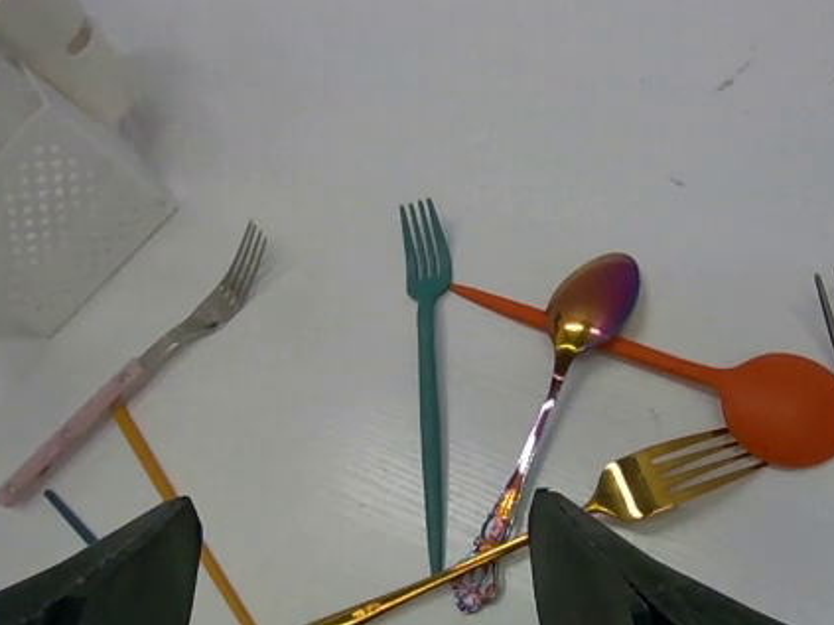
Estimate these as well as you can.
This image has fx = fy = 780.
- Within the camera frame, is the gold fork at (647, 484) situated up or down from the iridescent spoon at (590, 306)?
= down
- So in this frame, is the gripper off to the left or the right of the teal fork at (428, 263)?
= left
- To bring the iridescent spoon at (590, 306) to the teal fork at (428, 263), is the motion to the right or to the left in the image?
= left
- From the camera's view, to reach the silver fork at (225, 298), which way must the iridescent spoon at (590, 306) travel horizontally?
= left
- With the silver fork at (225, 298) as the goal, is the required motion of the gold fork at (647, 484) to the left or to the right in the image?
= left
